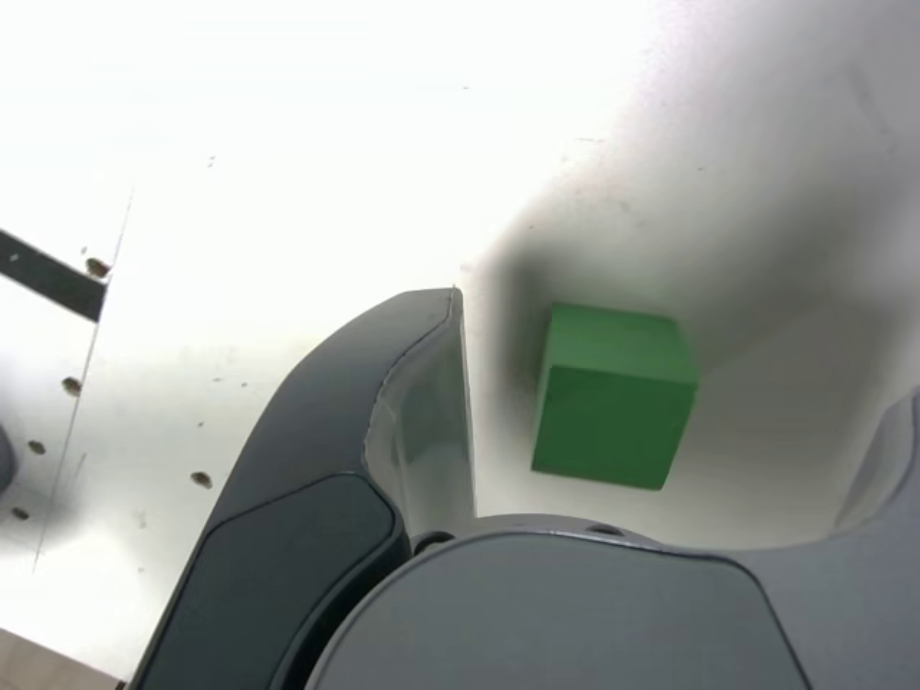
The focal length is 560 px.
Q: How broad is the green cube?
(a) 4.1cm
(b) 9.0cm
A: a
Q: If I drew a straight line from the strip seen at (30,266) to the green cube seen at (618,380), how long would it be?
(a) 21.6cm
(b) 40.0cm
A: a
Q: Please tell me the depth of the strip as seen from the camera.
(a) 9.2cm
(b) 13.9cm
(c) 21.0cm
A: c
